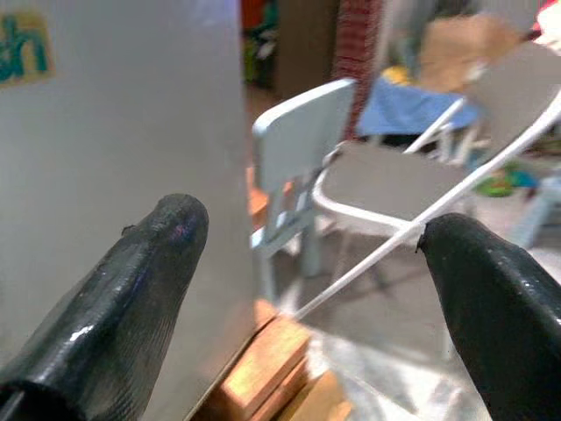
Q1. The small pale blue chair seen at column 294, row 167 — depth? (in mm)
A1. about 813 mm

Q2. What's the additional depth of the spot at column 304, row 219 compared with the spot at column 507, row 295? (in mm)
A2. about 923 mm

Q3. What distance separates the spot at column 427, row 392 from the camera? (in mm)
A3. about 866 mm

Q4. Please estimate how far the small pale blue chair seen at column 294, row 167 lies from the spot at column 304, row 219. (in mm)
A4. about 219 mm

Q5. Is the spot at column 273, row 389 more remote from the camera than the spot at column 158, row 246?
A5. yes

